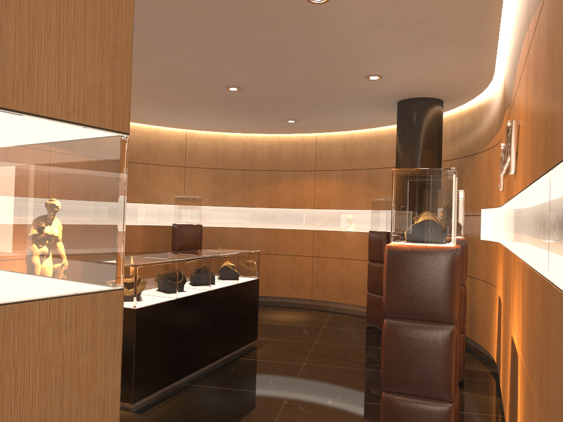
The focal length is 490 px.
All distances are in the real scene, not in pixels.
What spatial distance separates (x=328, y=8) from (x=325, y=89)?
2.37 metres

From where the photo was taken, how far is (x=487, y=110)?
6.21 metres

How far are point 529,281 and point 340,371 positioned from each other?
334 cm

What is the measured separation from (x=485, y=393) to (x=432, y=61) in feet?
11.0

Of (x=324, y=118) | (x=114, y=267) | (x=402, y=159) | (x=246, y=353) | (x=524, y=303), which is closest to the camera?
(x=114, y=267)

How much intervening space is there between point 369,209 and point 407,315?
5763 millimetres

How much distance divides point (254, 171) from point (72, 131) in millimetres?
8598

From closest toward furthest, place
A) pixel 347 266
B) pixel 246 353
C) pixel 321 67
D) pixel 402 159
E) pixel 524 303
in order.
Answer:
pixel 524 303, pixel 321 67, pixel 246 353, pixel 402 159, pixel 347 266

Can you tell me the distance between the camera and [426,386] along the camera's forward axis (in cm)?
309

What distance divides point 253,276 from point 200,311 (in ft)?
4.25

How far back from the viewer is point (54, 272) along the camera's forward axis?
1.11 meters

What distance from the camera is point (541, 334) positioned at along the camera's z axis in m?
1.90

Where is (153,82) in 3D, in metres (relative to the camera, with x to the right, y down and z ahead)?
(-1.62, -1.62, 6.14)

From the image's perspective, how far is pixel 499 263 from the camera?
5.33 m

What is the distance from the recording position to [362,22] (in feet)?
13.4

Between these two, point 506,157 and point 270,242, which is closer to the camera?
point 506,157

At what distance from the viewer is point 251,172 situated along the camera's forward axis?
9.72 metres

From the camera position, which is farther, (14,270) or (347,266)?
(347,266)

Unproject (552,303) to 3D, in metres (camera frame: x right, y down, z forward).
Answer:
(0.91, 0.31, 1.64)

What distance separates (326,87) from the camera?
6125 mm

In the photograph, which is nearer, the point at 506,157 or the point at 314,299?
the point at 506,157

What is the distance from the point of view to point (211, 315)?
5.27 m

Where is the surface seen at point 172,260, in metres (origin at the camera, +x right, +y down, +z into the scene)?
(-1.02, 0.47, 4.59)
